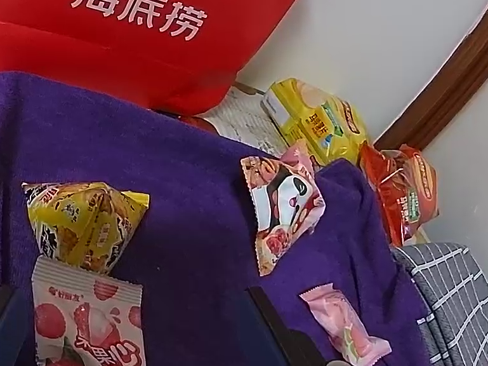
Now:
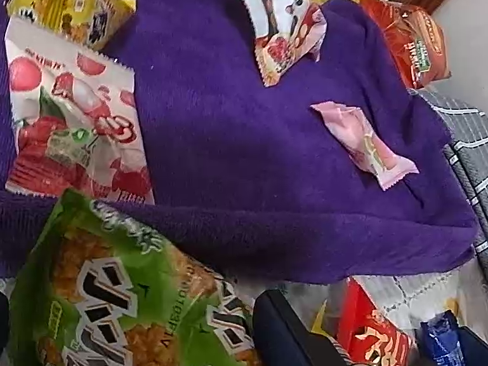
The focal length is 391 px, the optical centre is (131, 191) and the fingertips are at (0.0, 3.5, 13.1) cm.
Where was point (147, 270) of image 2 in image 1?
out of view
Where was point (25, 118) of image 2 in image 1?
[48, 358]
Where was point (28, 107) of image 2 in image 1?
[52, 350]
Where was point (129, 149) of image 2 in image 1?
out of view
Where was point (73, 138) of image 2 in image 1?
out of view
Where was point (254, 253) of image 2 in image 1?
out of view
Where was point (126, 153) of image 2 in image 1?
out of view
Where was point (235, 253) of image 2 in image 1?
out of view
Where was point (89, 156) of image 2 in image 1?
out of view
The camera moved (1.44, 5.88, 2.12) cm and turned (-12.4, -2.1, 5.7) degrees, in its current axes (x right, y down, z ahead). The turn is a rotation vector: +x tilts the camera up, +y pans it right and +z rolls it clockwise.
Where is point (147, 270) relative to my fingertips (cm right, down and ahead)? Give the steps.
In image 1: out of view, so can't triangulate
Depth by eye ≈ 9.3 cm
Right of the camera = (x − centre x) × depth / focal length = (147 − 131) × 9.3 / 391 = 0.4 cm
Down from the camera = (y − centre y) × depth / focal length = (270 − 191) × 9.3 / 391 = 1.9 cm
From the fingertips = (right, down, depth) − fingertips = (0.4, 1.9, 9.3) − (0.0, 3.5, 13.1) = (0.4, -1.6, -3.8) cm
Is that point where the fingertips would close? no
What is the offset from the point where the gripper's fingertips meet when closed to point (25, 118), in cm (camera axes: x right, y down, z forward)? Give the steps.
In image 1: (48, 358)
Lens distortion: too large to triangulate
Depth by eye ≈ 12.4 cm
Right of the camera ≈ -3.5 cm
Down from the camera ≈ -2.4 cm
From the fingertips = (right, down, depth) − fingertips = (-3.5, -2.4, 12.4) − (0.0, 3.5, 13.1) = (-3.5, -5.9, -0.7) cm
Is that point where the fingertips would close? no
